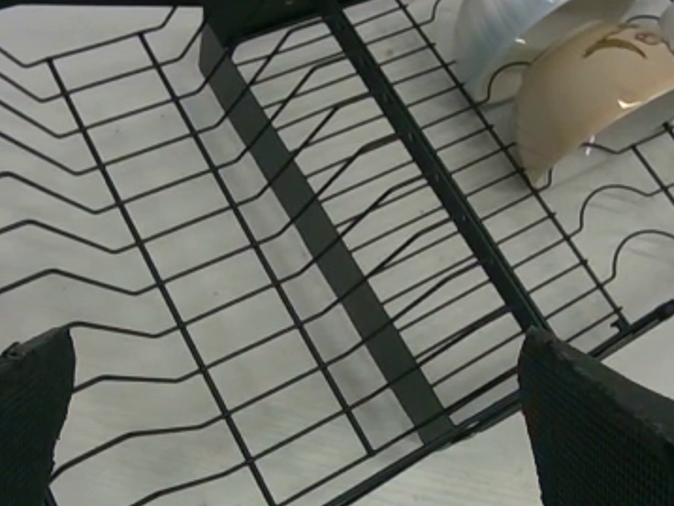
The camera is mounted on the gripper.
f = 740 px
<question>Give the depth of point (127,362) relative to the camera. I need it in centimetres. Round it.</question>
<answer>39 centimetres.</answer>
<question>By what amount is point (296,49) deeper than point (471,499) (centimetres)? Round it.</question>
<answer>9 centimetres.</answer>
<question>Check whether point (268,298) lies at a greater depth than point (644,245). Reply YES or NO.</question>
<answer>NO.</answer>
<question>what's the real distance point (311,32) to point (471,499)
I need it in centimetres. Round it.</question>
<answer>32 centimetres.</answer>
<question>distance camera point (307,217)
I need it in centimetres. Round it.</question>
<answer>40 centimetres.</answer>
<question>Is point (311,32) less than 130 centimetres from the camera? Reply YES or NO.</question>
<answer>YES.</answer>
